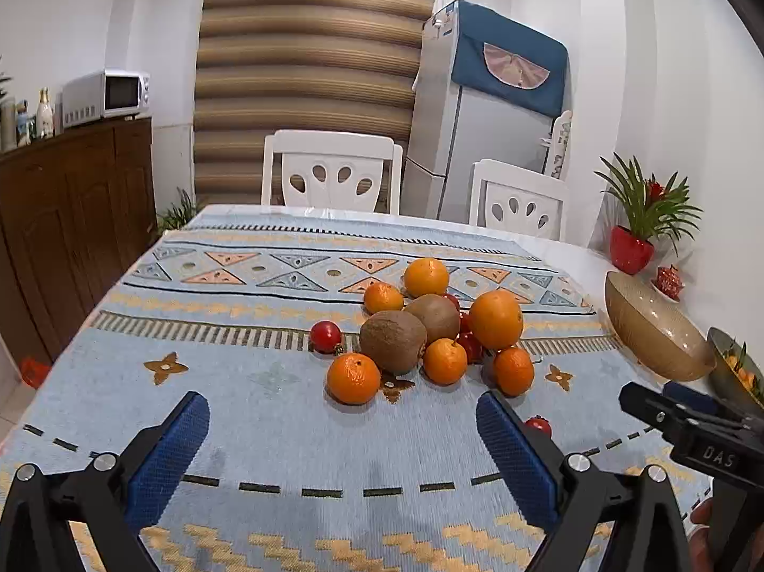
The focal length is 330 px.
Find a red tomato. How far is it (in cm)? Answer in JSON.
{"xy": [327, 335], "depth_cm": 29.7}
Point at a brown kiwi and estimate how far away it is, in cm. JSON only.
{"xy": [391, 335], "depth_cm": 27.2}
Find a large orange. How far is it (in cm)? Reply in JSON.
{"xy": [494, 314], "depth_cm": 27.4}
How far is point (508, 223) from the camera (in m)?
0.841
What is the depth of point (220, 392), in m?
0.248
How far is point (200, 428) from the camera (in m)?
0.099
